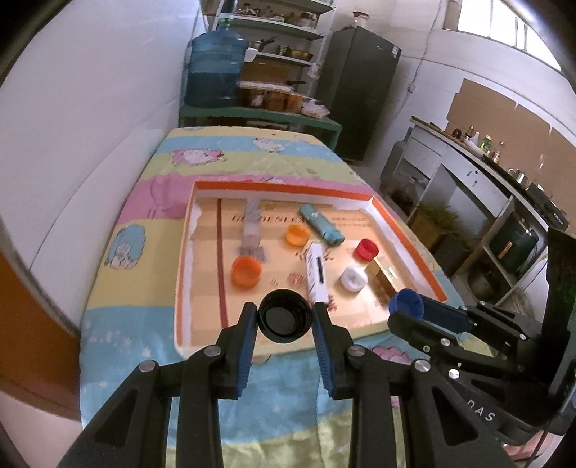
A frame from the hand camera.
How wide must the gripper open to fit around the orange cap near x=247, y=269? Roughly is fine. 3 centimetres
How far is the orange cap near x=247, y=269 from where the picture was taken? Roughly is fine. 22 centimetres
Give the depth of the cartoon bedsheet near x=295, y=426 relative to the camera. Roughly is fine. 13 centimetres
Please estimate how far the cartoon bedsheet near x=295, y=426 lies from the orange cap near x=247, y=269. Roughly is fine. 15 centimetres
